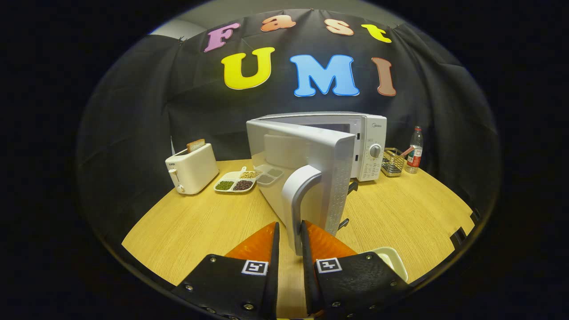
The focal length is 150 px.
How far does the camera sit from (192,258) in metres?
0.20

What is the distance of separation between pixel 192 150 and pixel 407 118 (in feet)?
3.61

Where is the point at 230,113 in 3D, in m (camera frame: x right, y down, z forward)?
(-0.315, -0.329, 0.710)

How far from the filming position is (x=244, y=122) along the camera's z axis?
0.73 m

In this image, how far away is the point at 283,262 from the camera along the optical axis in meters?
0.21

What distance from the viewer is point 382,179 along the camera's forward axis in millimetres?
448

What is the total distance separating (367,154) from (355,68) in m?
0.59

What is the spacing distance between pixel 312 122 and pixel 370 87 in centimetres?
55.9

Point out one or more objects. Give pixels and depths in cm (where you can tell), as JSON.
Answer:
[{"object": "wire basket", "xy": [393, 162]}, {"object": "white toaster", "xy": [192, 170], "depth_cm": 43.2}, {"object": "white dish", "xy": [393, 260]}, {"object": "bread slice", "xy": [195, 145], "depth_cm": 47.2}, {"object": "wooden table", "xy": [191, 226], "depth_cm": 30.2}, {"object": "plastic bottle", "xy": [415, 150]}]

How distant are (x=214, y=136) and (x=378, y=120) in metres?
0.81

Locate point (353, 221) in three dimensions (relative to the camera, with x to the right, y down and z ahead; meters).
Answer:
(0.155, 0.150, 0.297)

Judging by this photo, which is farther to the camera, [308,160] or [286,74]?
[286,74]

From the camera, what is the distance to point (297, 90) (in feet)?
2.14

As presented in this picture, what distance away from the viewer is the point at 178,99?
0.63 m

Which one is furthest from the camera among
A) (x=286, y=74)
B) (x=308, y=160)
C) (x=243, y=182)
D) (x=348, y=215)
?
(x=286, y=74)

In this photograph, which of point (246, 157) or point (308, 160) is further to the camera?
point (246, 157)

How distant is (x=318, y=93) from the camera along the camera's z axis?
2.130 ft

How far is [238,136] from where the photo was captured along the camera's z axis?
765 millimetres
